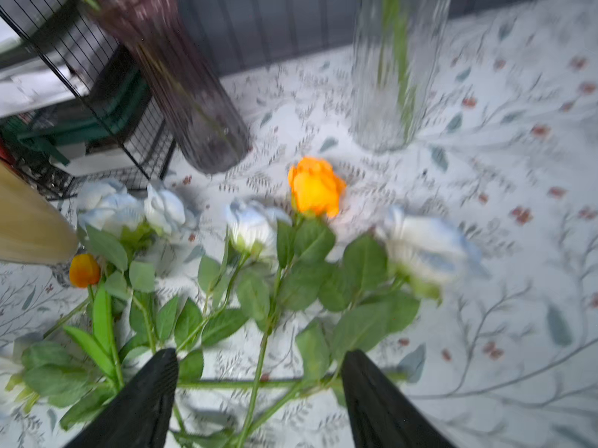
Q1. Which way is the orange bloom near (316, 185) from the fingertips, left or right, and how far?
Options: left by 5 cm | right by 5 cm
A1. right by 5 cm

Q2. How far ahead along the tool axis is the orange bloom near (316, 185) from the TCP?
Options: 35 cm | 18 cm
A2. 18 cm

Q3. how far ahead along the gripper direction is the stem near (264, 342)
Options: 16 cm | 9 cm
A3. 9 cm

